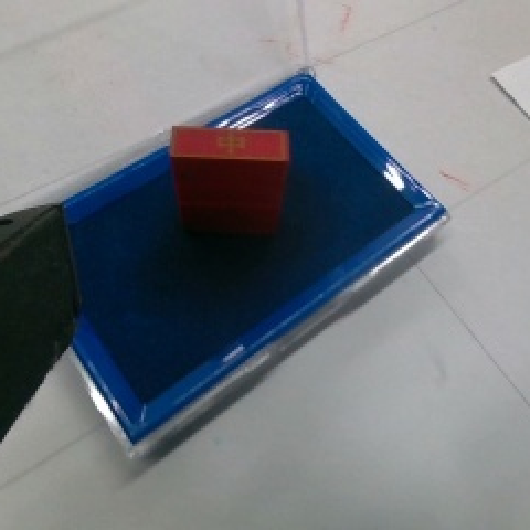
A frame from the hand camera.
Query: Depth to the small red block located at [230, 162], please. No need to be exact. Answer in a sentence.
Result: It's roughly 13 cm from the lens.
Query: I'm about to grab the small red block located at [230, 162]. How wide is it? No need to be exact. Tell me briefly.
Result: Close to 3 cm.
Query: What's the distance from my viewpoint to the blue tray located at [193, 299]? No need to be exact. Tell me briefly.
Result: Somewhere near 16 cm.
